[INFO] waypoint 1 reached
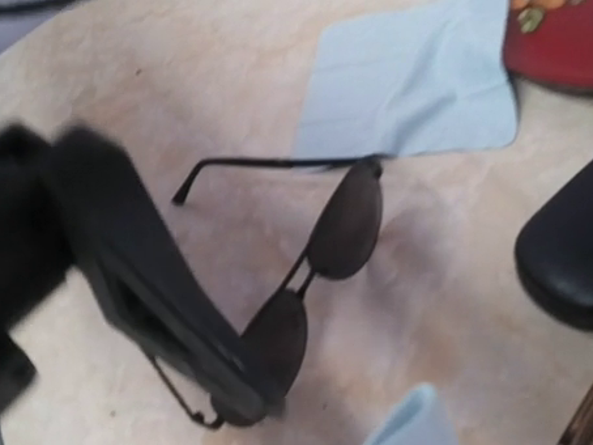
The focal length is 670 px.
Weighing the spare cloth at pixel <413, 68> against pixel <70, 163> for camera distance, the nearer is pixel <70, 163>.
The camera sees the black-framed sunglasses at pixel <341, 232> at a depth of 29.7 cm.
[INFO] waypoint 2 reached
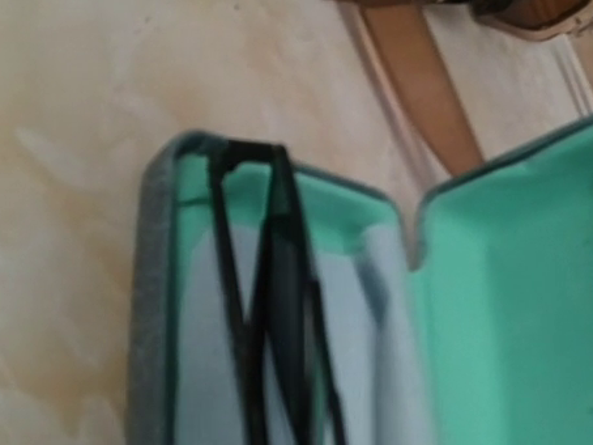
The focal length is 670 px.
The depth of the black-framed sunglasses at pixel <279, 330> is 11.4 cm.
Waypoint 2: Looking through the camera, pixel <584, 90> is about 31.1 cm away.
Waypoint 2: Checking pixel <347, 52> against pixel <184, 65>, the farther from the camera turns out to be pixel <347, 52>.
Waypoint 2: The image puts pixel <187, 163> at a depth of 14.1 cm.
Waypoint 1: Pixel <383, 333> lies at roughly 30.4 cm from the camera.
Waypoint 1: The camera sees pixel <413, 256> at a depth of 32.3 cm.
